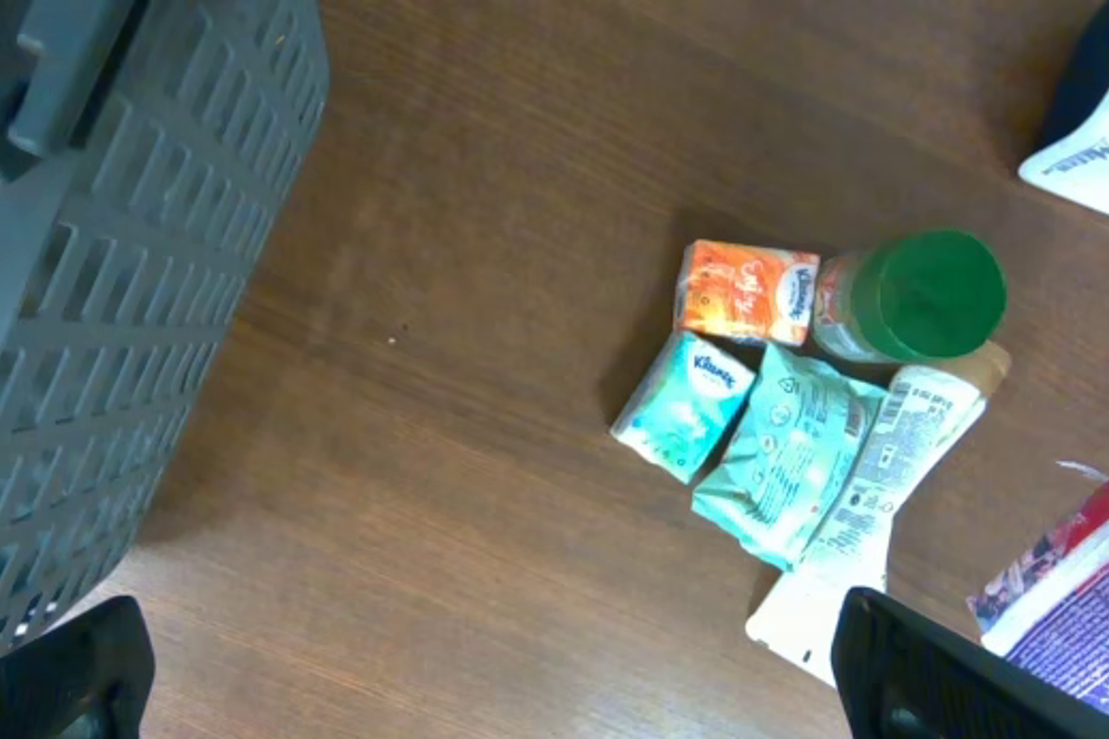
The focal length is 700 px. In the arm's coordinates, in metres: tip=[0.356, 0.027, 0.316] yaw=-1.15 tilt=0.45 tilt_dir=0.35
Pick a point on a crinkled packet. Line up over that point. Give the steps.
Crinkled packet: pixel (768, 492)
Going straight down, the gripper lands at: (479, 436)
Offset right in the image ≈ 0.159 m
Offset up in the image ≈ -0.026 m
Image right, in the arm's axes = (cos(yaw), sin(yaw)) = (cos(-1.15), sin(-1.15)) = (0.408, -0.913)
Image up, in the arm's axes = (-sin(yaw), cos(yaw)) = (0.913, 0.408)
Move = offset right × image right + offset up × image up = 0.159 × (0.408, -0.913) + (-0.026) × (0.913, 0.408) = (0.041, -0.156) m
New position = tip + move = (0.356, 0.027) + (0.041, -0.156) = (0.397, -0.129) m
Distance to move = √(0.041² + (-0.156)²) = 0.161 m
Already lined up (within 0.02 m)? 0.161 ≥ 0.02, so no
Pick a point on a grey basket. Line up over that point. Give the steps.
Grey basket: pixel (37, 387)
Going straight down, the gripper lands at: (479, 436)
Offset right in the image ≈ -0.135 m
Offset up in the image ≈ 0.031 m
Image right, in the arm's axes = (cos(yaw), sin(yaw)) = (cos(-1.15), sin(-1.15)) = (0.408, -0.913)
Image up, in the arm's axes = (-sin(yaw), cos(yaw)) = (0.913, 0.408)
Move = offset right × image right + offset up × image up = -0.135 × (0.408, -0.913) + 0.031 × (0.913, 0.408) = (-0.027, 0.136) m
New position = tip + move = (0.356, 0.027) + (-0.027, 0.136) = (0.329, 0.163) m
Distance to move = √((-0.027)² + 0.136²) = 0.139 m
Already lined up (within 0.02 m)? 0.139 ≥ 0.02, so no
